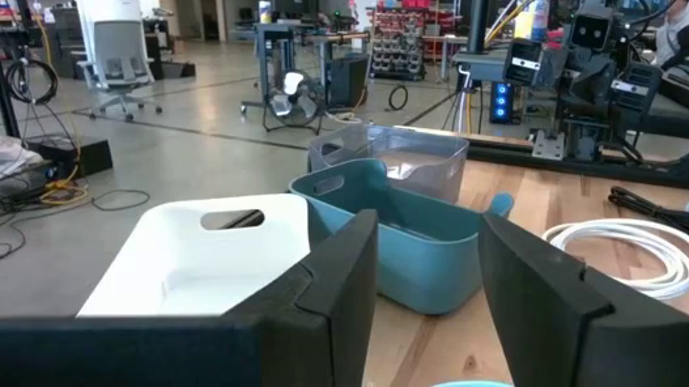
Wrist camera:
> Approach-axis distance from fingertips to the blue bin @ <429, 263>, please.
about 20.4 cm
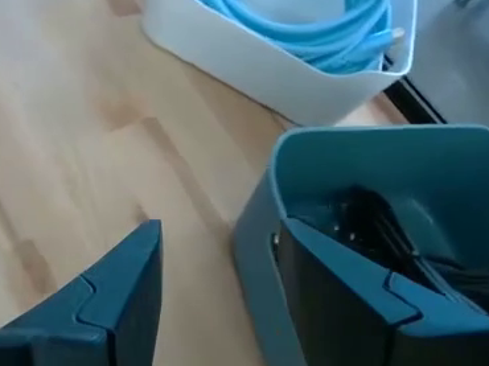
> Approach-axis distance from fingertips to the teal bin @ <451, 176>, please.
about 19.2 cm
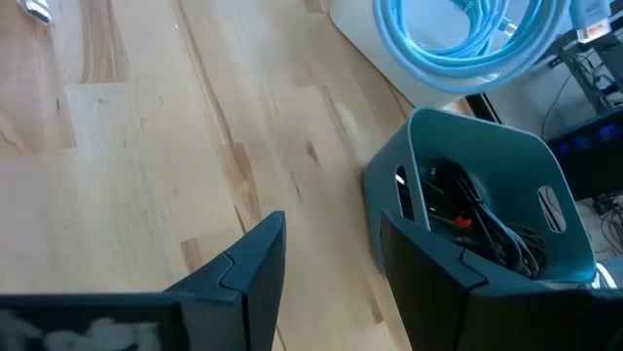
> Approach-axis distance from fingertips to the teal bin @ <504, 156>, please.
about 22.9 cm
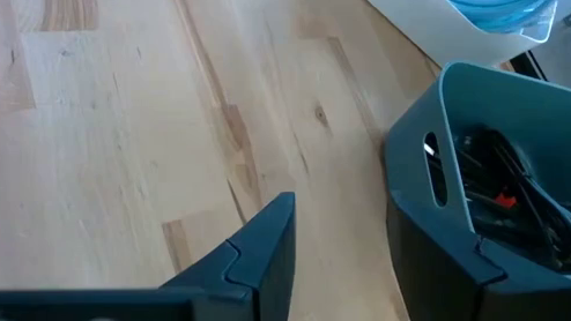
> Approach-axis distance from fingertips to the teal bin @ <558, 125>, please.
about 22.4 cm
